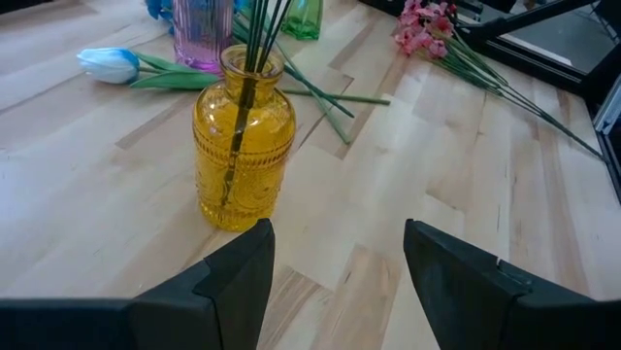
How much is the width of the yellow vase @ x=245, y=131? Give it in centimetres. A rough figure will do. 6 cm
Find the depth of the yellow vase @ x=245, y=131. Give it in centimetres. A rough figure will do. 18 cm
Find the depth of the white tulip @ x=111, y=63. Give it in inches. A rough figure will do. 12 in
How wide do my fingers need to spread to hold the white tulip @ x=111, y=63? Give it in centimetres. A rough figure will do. 3 cm
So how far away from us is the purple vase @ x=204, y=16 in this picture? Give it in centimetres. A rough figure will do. 31 cm
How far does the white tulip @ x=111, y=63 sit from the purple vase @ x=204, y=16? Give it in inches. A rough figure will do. 4 in
